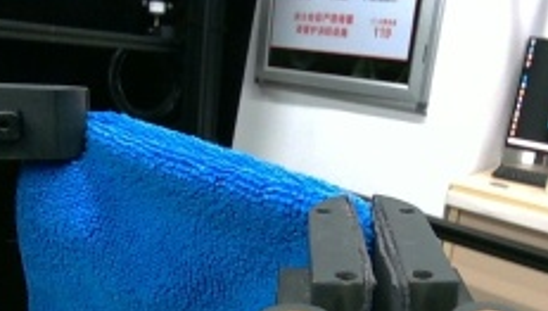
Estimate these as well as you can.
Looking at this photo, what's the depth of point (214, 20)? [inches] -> 61.2 inches
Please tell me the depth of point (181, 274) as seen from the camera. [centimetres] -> 14.8 centimetres
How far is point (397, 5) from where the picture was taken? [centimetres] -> 145.8 centimetres
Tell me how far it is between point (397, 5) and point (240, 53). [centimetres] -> 46.8 centimetres
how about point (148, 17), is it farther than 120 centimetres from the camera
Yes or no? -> yes
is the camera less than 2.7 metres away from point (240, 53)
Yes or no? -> yes
